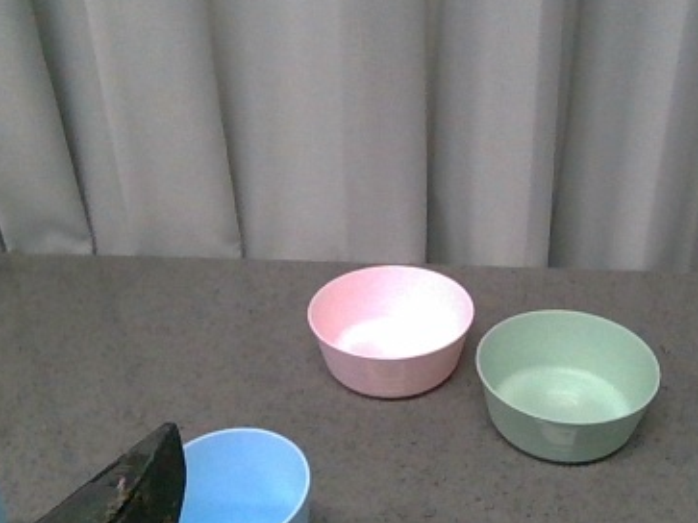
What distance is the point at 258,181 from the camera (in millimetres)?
699

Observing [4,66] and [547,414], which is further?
[4,66]

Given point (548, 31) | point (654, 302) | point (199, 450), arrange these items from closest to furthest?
1. point (199, 450)
2. point (548, 31)
3. point (654, 302)

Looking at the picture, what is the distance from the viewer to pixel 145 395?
561mm

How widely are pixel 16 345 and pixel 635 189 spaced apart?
1.755 feet

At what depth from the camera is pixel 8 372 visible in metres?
0.595

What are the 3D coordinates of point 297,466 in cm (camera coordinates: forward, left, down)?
(38.7, 2.6, 10.3)

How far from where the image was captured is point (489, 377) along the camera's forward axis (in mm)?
520

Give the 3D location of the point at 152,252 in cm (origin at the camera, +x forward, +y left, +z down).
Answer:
(73.4, 18.2, -0.8)

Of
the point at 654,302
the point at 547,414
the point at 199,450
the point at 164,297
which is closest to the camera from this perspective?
the point at 199,450

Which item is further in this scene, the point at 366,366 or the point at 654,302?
the point at 654,302

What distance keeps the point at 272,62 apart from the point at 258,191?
0.402 feet

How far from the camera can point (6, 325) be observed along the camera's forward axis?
64.9 cm

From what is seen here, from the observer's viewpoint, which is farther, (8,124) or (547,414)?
(8,124)

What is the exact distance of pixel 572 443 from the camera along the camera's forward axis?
0.449 metres

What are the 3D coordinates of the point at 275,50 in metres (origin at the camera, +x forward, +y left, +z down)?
(0.629, 0.058, -0.170)

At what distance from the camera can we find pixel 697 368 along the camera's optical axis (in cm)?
54.8

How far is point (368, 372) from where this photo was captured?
51.9cm

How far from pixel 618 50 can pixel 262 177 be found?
0.326 metres

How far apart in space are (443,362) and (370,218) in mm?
200

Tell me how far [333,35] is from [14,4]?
252 mm

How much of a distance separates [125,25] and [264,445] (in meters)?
0.368

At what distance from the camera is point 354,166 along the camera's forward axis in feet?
2.169
